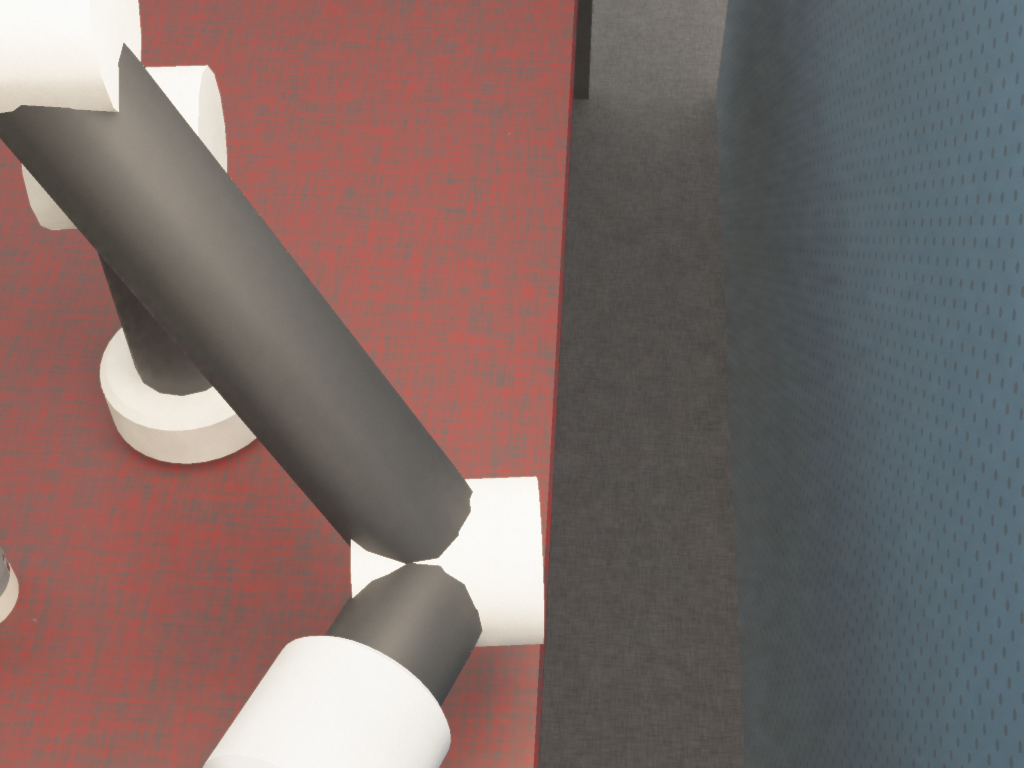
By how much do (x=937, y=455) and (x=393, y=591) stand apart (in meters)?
0.312

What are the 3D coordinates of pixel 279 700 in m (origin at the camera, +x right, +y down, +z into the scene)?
(-0.079, 0.108, 0.501)

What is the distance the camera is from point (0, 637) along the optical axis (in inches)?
26.58

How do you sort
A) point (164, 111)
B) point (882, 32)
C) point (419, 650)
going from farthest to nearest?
point (882, 32), point (419, 650), point (164, 111)

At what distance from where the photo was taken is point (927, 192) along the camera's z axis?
2.514 feet

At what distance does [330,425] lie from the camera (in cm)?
52.2

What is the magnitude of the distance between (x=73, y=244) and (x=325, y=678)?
419 mm

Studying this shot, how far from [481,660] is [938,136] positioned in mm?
351

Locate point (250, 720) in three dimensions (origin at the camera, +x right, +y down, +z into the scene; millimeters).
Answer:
(-89, 115, 500)

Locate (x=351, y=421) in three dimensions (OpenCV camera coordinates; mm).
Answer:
(-57, 13, 526)

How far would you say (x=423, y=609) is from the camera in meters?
0.541

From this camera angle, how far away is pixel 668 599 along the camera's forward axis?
1.551m

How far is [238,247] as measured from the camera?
0.494 meters

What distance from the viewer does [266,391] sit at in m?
0.512

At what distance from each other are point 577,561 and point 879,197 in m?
0.770

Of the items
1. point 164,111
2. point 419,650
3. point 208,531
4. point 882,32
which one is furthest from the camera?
point 882,32

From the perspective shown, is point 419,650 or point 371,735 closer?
point 371,735

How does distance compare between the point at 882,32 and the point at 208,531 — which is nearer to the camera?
the point at 208,531

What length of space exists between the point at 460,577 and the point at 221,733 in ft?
0.529

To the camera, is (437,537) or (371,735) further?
(437,537)

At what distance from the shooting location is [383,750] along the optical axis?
19.50 inches

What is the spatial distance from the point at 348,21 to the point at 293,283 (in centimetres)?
49.5

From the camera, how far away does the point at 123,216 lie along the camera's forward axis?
0.475 meters
